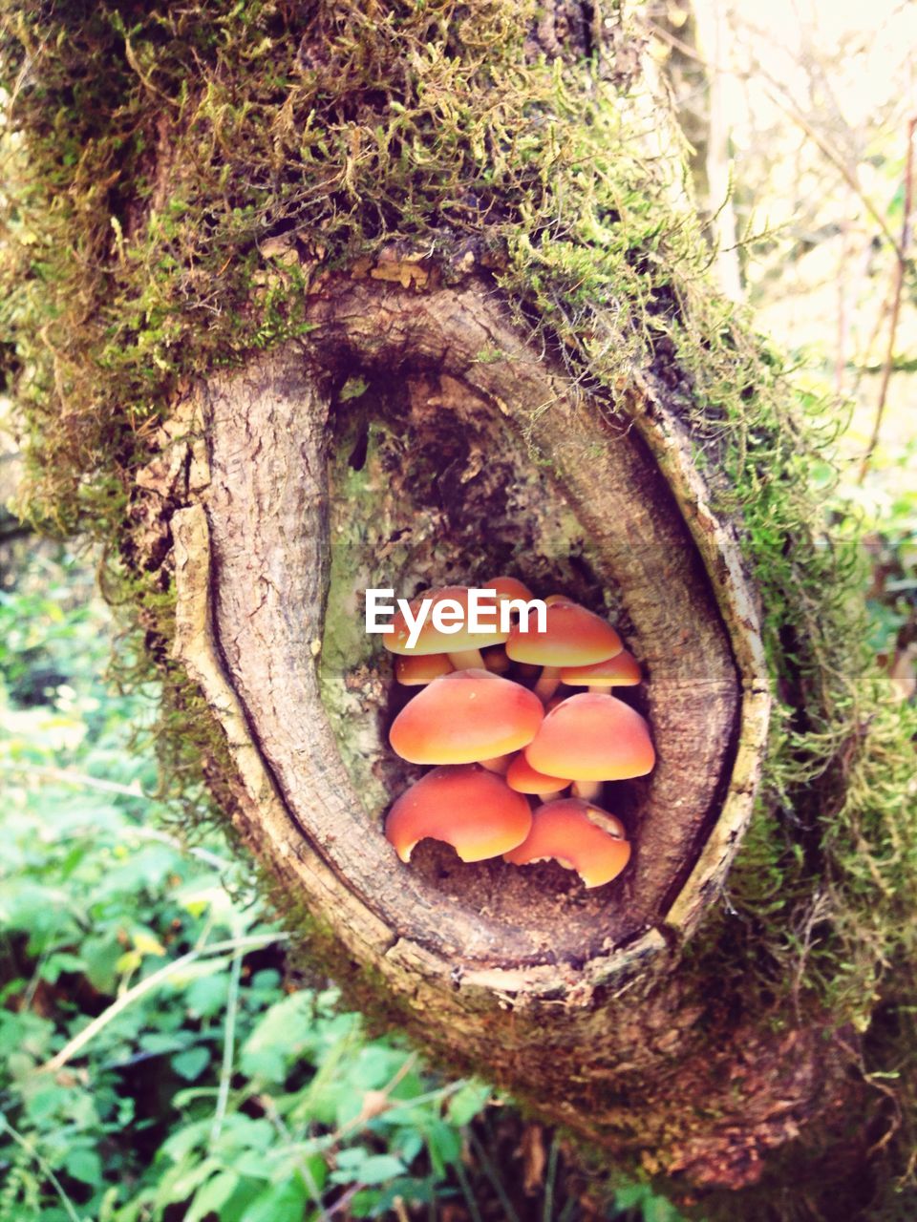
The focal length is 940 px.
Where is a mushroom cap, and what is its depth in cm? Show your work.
Location: (466, 719)
Edges: (389, 734), (541, 705)
Size in the image = sqrt((541 - 389)^2 + (734 - 705)^2) = 155 px
Real size ≈ 4.0 cm
Distance from the camera = focal length * real size / size in the image = 940 * 4.0 / 155 = 24.3 cm
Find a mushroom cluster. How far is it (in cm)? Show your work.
Location: (518, 738)
Edges: (488, 581), (586, 885)
Size in the image = sqrt((586 - 488)^2 + (885 - 581)^2) = 319 px
Real size ≈ 8.3 cm
Distance from the camera = focal length * real size / size in the image = 940 * 8.3 / 319 = 24.5 cm
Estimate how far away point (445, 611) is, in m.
0.25
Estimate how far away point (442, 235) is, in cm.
21.4
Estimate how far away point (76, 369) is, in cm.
24.7
